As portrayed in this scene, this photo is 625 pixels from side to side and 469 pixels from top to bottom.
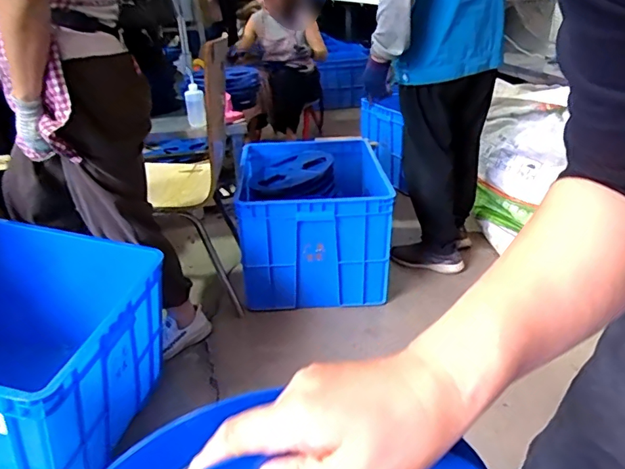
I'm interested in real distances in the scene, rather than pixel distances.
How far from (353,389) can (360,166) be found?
5.118 feet

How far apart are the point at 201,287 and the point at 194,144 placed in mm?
1359

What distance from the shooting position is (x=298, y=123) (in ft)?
9.15

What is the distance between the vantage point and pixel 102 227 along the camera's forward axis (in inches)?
43.57

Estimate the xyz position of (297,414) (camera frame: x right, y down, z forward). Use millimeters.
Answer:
(-8, 90, 246)

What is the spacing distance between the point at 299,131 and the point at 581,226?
2.58 m

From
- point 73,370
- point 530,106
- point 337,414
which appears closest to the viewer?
point 337,414

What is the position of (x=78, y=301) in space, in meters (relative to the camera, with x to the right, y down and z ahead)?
(-0.620, 0.176, 1.298)

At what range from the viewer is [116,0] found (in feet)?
3.25

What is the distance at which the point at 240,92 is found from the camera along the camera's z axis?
187.3cm

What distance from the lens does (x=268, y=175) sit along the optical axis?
170.9cm

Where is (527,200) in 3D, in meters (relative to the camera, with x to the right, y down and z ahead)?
(0.795, -0.128, 1.806)

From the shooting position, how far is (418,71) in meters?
1.42

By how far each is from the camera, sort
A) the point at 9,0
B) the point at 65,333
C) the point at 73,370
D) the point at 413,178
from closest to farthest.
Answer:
the point at 9,0, the point at 73,370, the point at 65,333, the point at 413,178

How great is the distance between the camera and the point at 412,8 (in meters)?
1.32

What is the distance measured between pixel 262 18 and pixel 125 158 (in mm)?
1775

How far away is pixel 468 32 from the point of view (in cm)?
139.2

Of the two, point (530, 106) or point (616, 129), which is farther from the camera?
point (530, 106)

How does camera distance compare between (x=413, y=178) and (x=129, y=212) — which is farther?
(x=413, y=178)

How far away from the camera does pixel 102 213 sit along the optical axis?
109.5 cm

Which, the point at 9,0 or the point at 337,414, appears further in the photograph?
the point at 9,0

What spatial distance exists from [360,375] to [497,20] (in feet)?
4.73

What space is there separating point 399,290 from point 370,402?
136.0 cm
